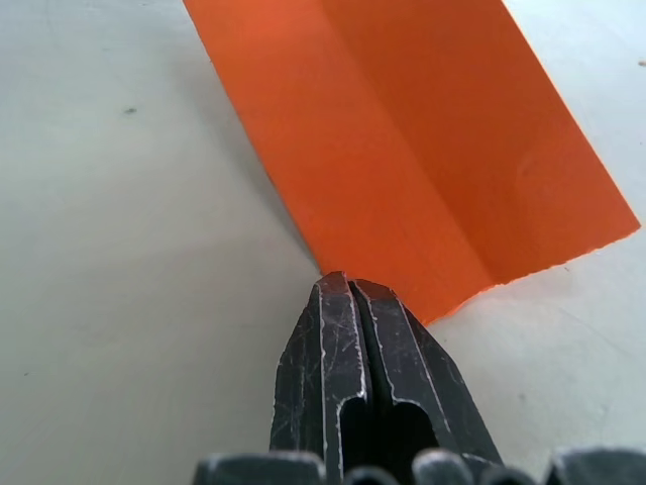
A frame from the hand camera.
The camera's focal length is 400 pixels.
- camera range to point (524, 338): 10.4 cm
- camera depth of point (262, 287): 10.5 cm
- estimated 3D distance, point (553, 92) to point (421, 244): 5.0 cm
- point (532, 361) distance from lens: 10.1 cm
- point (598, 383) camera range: 9.9 cm
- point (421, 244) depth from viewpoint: 10.9 cm
